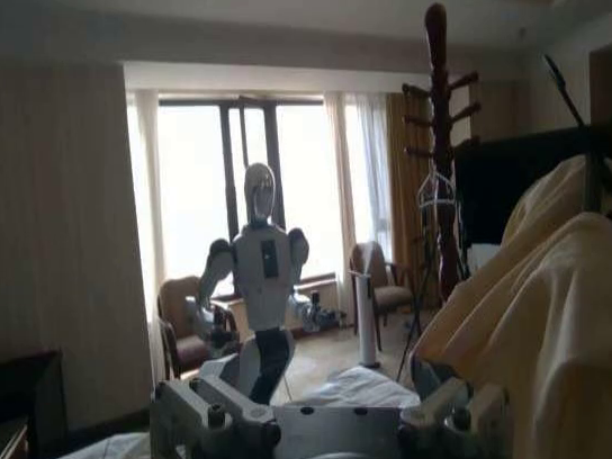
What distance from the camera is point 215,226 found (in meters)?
4.415

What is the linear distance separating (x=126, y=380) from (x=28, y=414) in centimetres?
101.9

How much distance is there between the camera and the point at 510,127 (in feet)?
16.788

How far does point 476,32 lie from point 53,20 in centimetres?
412.4

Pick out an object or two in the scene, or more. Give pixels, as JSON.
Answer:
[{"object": "clothes", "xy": [573, 332]}]

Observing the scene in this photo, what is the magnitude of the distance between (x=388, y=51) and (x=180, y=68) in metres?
2.242

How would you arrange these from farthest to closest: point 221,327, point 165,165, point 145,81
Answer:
point 165,165 > point 145,81 > point 221,327

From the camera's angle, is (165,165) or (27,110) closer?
(27,110)

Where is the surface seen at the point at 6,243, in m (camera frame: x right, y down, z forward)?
(-2.226, 0.079, 2.684)

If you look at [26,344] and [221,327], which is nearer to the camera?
[221,327]

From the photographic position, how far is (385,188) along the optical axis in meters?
5.299

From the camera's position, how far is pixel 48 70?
2923 millimetres

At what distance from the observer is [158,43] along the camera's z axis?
3150 millimetres

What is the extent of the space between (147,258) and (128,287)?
0.853 m

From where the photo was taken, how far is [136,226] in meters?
3.073

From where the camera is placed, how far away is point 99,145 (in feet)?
9.939

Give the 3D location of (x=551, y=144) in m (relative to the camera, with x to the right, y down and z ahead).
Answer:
(2.697, -0.699, 3.984)

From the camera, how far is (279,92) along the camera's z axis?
4.867 metres
